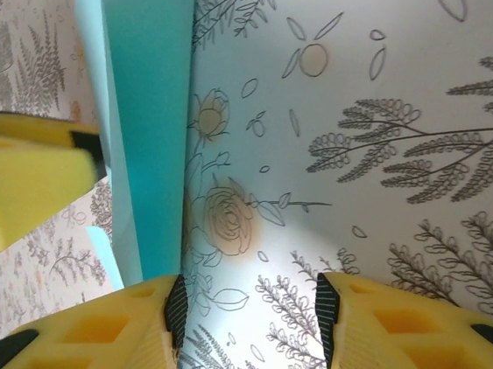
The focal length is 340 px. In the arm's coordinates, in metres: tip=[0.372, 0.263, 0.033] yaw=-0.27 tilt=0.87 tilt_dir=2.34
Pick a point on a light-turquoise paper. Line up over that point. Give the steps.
Light-turquoise paper: pixel (144, 100)
Where the gripper would land: (295, 270)
Error right in the image ≈ -0.062 m
Error up in the image ≈ 0.059 m
Image right, in the arm's axes = (cos(yaw), sin(yaw)) = (cos(-0.27), sin(-0.27)) = (0.964, -0.267)
Image up, in the arm's axes = (-sin(yaw), cos(yaw)) = (0.267, 0.964)
Move = error right × image right + error up × image up = -0.062 × (0.964, -0.267) + 0.059 × (0.267, 0.964) = (-0.044, 0.073) m
New position = tip + move = (0.372, 0.263) + (-0.044, 0.073) = (0.328, 0.336) m
Length of the move = √((-0.044)² + 0.073²) = 0.085 m
Lined up to begin with (within 0.02 m)? 0.085 ≥ 0.02, so no
